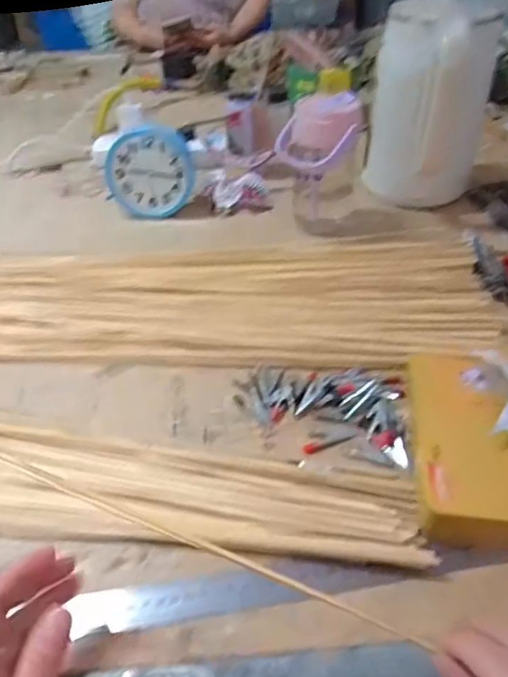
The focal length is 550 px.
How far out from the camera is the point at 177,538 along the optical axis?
40.4 centimetres

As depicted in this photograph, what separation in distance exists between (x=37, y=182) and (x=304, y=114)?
466mm

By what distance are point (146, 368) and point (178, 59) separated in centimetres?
99.7

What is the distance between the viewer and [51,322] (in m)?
0.58

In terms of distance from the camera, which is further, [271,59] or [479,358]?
[271,59]

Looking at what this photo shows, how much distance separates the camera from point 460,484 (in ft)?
1.28

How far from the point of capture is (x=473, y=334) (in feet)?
1.76

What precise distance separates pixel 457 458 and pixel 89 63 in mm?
1293

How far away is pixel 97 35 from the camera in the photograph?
172.5cm

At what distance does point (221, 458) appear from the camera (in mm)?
459

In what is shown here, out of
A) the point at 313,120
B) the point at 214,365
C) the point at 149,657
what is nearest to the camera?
the point at 149,657

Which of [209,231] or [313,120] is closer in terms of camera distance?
[313,120]

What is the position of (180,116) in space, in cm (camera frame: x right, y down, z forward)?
(-15.2, -46.0, 115.6)

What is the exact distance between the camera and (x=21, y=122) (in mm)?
1071

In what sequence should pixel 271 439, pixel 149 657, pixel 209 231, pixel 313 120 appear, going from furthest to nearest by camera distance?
pixel 209 231
pixel 313 120
pixel 271 439
pixel 149 657

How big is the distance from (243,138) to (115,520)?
60.3 cm

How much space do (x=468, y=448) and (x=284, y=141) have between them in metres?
0.45

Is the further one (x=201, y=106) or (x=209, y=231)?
(x=201, y=106)

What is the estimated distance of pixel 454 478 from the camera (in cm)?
39.4

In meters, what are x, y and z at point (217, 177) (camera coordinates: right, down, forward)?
(-0.054, -0.236, 0.816)

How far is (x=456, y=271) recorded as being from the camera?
0.64 meters

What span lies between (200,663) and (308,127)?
56.9cm

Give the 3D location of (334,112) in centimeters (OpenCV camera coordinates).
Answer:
(9.5, -26.4, 65.0)
